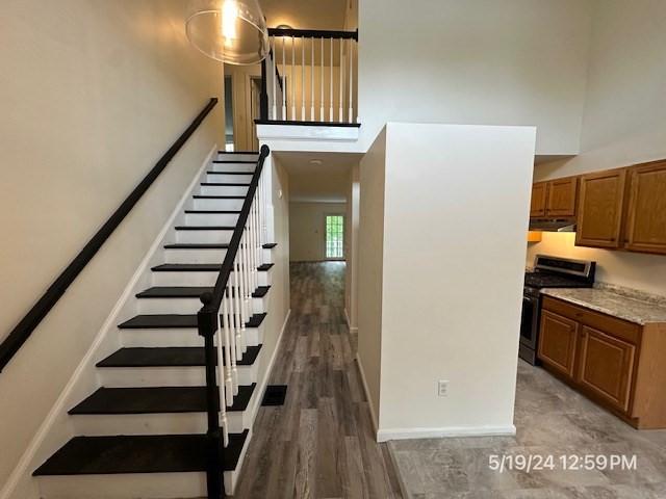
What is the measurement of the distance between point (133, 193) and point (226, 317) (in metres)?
1.40

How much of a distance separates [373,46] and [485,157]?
82.8 inches

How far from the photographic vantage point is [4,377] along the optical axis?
1337mm

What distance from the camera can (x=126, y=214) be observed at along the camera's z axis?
2152mm

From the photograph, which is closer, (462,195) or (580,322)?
(462,195)

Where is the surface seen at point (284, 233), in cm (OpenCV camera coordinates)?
(-69, -23, 407)

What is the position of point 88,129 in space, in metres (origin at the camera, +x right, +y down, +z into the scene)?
(-1.60, -0.79, 1.88)

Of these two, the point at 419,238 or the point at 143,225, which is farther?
the point at 143,225

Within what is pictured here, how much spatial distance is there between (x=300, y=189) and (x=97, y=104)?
4549 mm

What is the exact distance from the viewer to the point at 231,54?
6.08ft

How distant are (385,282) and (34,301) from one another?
77.6 inches

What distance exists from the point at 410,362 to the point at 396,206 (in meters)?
1.11

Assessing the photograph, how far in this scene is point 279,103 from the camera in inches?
168

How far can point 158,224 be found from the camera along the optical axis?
2707 millimetres

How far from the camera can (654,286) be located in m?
2.57

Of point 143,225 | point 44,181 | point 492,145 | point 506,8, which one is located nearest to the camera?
point 44,181

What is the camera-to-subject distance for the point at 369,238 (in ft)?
7.95

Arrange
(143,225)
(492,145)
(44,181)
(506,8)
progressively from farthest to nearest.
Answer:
(506,8) > (143,225) > (492,145) > (44,181)

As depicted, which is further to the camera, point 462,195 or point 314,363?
point 314,363

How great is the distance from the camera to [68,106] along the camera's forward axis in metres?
1.71

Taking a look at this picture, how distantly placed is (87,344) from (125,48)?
7.28ft

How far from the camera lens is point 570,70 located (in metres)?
3.21

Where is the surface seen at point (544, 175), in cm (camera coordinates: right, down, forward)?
(279, -98, 377)
